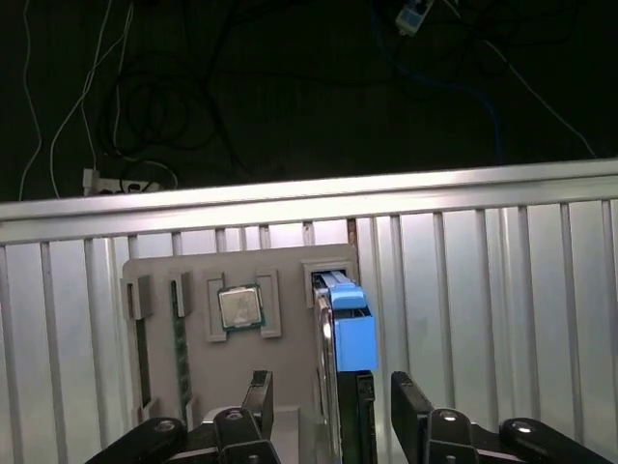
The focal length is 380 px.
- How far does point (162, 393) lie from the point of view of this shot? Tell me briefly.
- The camera sees point (162, 393) at a depth of 0.338 m.
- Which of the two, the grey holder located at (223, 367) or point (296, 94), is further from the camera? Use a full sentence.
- Measured from the camera, the farther of the grey holder located at (223, 367) and point (296, 94) is point (296, 94).
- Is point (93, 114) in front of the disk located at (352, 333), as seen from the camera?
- nope
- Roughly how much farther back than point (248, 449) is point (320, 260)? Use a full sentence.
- Compared with point (248, 449), point (320, 260) is farther from the lens by 0.248 m.
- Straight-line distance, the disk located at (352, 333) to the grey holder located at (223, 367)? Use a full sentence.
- The distance separating the disk located at (352, 333) and the grey holder located at (223, 367) is roughly 0.192 m.
